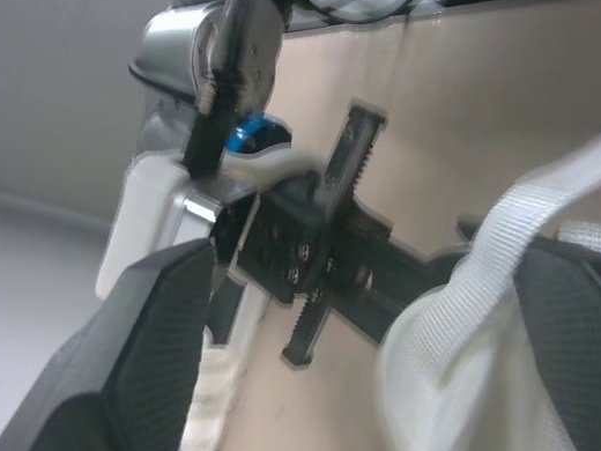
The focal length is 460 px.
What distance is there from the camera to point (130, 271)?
0.078 meters

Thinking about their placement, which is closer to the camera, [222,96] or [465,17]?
[222,96]

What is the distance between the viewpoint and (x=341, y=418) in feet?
0.832

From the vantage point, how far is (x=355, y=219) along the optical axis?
0.179 metres

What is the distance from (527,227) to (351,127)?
0.084 meters

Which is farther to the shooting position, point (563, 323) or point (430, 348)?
point (430, 348)

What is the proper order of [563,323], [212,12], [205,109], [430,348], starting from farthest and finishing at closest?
1. [212,12]
2. [205,109]
3. [430,348]
4. [563,323]

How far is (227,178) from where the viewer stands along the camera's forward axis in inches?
6.48

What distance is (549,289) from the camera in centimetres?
8.3

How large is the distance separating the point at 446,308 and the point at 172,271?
0.207ft

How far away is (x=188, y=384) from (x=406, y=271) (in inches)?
4.09

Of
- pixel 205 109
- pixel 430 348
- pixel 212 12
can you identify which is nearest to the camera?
pixel 430 348

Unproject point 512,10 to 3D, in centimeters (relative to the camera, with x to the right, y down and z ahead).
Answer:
(10.5, -10.7, 22.1)

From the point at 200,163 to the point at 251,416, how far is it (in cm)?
28.0

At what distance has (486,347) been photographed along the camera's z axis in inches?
4.07

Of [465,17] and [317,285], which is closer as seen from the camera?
[317,285]

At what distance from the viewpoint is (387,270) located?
0.561 ft

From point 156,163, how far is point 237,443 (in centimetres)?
31.5

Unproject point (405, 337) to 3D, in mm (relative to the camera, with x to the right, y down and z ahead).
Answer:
(28, 29, 119)

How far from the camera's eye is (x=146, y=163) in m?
0.147

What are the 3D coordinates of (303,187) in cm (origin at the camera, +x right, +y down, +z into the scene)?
(0.1, -1.5, 17.9)

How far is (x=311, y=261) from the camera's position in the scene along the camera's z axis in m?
0.167

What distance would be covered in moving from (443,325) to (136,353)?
0.070 m
